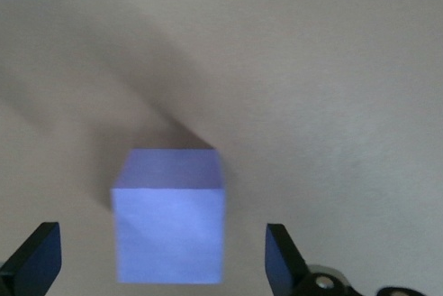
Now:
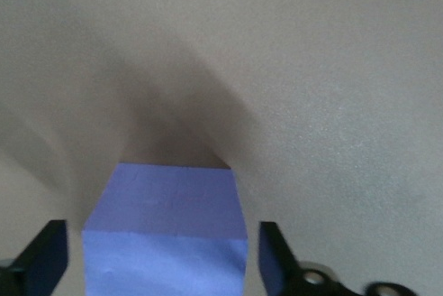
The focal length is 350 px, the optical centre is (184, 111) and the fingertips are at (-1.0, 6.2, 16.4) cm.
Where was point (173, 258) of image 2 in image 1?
[175, 204]
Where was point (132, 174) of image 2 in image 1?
[142, 155]
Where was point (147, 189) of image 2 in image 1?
[153, 164]
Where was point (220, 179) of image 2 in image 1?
[207, 156]
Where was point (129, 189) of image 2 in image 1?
[141, 164]
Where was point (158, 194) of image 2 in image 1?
[161, 166]
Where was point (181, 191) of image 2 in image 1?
[178, 164]
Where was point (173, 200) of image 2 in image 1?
[173, 169]
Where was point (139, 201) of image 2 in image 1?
[148, 171]
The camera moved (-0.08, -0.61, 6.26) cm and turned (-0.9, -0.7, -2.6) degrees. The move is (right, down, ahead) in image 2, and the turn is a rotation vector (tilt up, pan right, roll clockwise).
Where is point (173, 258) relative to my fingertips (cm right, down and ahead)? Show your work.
In image 1: (175, 204)
Lens distortion: small
Without the rotation = (175, 204) rotated by (0.9, 0.7, 2.6) degrees = (175, 198)
Shift in y = 198 - 258 = -60 px
Pixels from centre = 198 - 111 = 87 px
Depth = (focal length * move down - pixels from centre * move ahead) / shift = (350 * (-0.61) - 87 * 6.26) / (-60) = (-213.5 - 544.62) / (-60) = -758.12 / (-60) = 12.6 cm
Right of the camera = (x - centre x) * depth / focal length = (173 - 184) * 12.6 / 350 = -0.4 cm
Down from the camera = (y - centre y) * depth / focal length = (258 - 111) * 12.6 / 350 = 5.3 cm
Offset = (right, down, depth) - fingertips = (-0.4, 5.3, 12.6) - (-1.0, 6.2, 16.4) = (0.6, -0.9, -3.8) cm
Between the fingers? maybe
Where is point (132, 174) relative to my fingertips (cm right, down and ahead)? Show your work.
In image 1: (142, 155)
Lens distortion: small
Without the rotation = (142, 155) rotated by (0.9, 0.7, 2.6) degrees = (145, 148)
Shift in y = 148 - 174 = -26 px
Pixels from centre = 148 - 111 = 37 px
Depth = (focal length * move down - pixels from centre * move ahead) / shift = (350 * (-0.61) - 37 * 6.26) / (-26) = (-213.5 - 231.62) / (-26) = -445.12 / (-26) = 17.1 cm
Right of the camera = (x - centre x) * depth / focal length = (132 - 184) * 17.1 / 350 = -2.5 cm
Down from the camera = (y - centre y) * depth / focal length = (174 - 111) * 17.1 / 350 = 3.1 cm
Offset = (right, down, depth) - fingertips = (-2.5, 3.1, 17.1) - (-1.0, 6.2, 16.4) = (-1.5, -3.1, 0.7) cm
Between the fingers? no
